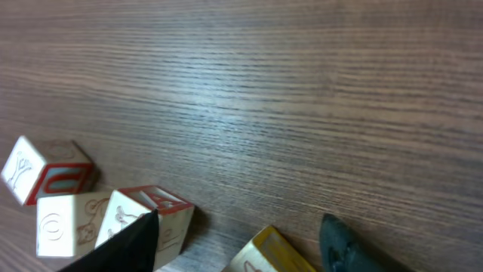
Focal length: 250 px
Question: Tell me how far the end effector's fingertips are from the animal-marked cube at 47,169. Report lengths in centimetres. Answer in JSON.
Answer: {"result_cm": 11.6}

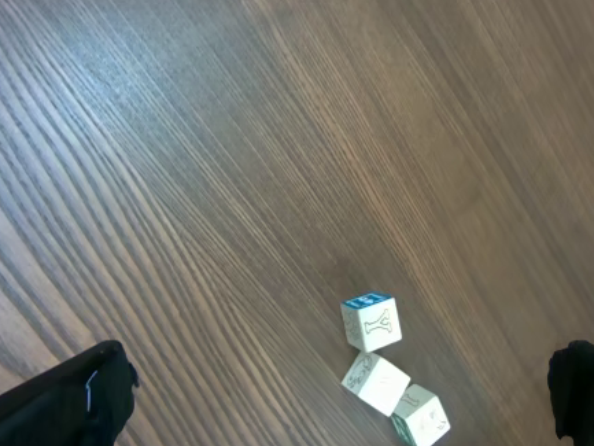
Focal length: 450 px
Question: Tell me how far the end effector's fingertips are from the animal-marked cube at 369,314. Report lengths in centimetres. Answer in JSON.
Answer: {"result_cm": 20.7}

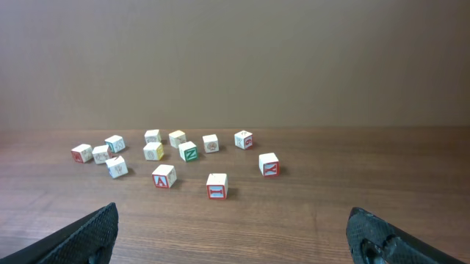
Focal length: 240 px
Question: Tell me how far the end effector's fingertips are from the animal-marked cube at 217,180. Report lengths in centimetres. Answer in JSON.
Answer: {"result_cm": 29.4}

